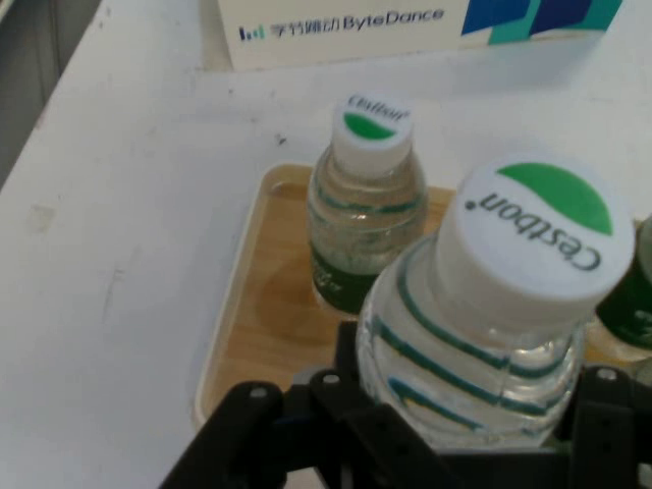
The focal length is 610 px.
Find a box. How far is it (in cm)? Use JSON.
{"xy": [270, 33], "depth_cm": 45.4}
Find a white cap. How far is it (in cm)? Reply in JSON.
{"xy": [372, 124], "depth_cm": 23.5}
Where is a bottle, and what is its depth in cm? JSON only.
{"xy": [368, 193], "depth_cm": 25.7}
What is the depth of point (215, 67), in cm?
49.1
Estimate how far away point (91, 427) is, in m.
0.38
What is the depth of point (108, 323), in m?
0.40
